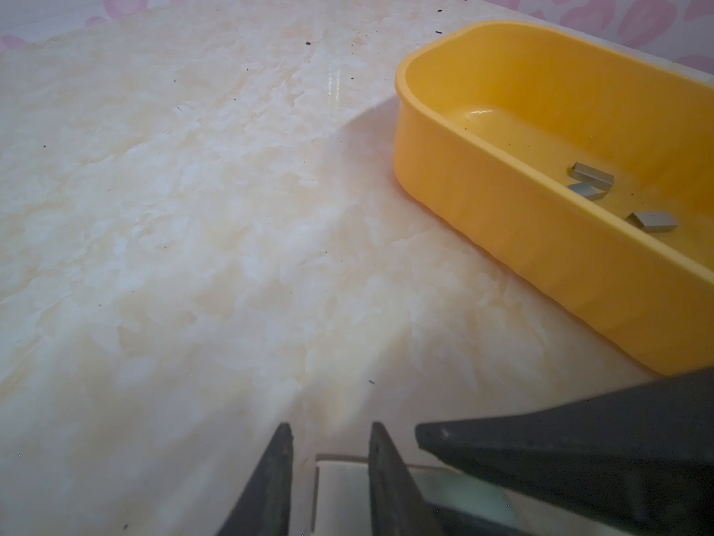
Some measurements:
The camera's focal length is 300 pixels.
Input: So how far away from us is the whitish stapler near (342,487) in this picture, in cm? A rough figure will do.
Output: approximately 12 cm
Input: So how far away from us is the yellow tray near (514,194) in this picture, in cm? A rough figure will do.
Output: approximately 16 cm
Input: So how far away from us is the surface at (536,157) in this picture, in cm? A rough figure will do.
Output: approximately 26 cm
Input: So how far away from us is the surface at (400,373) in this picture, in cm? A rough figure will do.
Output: approximately 15 cm
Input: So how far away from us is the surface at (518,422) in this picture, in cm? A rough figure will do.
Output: approximately 8 cm
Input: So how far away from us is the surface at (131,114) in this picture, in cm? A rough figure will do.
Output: approximately 24 cm
